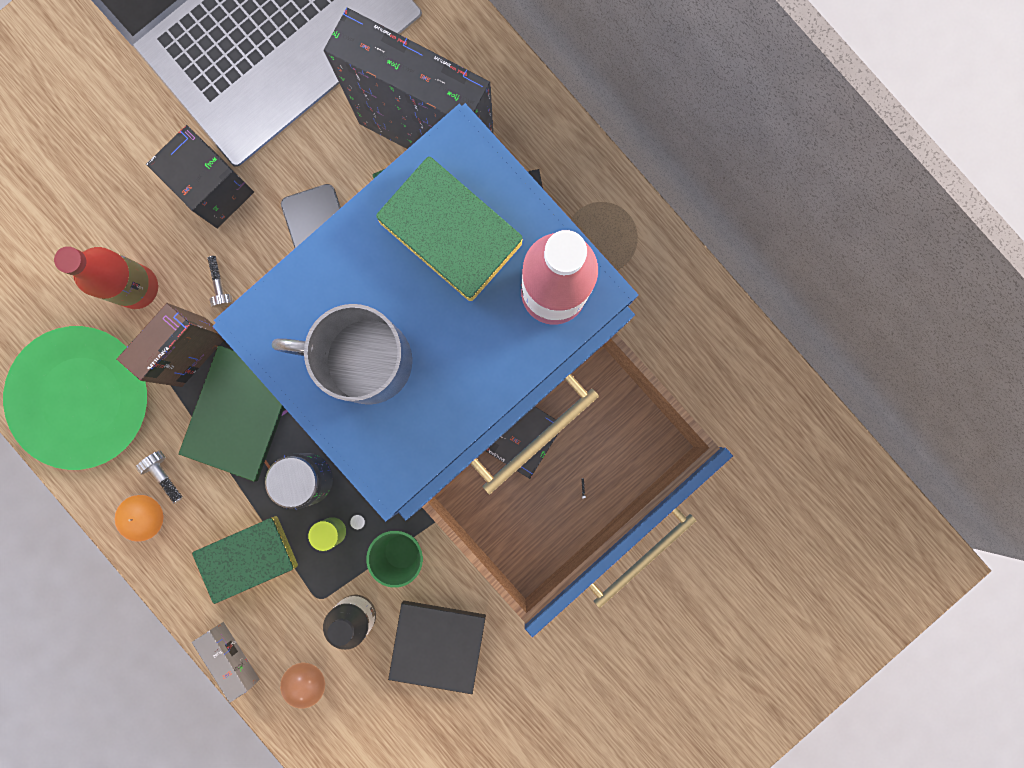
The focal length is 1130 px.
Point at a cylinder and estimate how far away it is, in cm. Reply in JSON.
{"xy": [327, 533], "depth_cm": 141.5}
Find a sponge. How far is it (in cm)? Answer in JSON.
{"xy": [449, 228], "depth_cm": 101.2}
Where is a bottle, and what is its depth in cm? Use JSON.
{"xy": [558, 277], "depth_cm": 84.2}
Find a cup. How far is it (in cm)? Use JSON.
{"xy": [394, 559], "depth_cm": 148.1}
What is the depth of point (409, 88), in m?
1.22
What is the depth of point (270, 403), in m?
1.47
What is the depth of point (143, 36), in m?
1.50
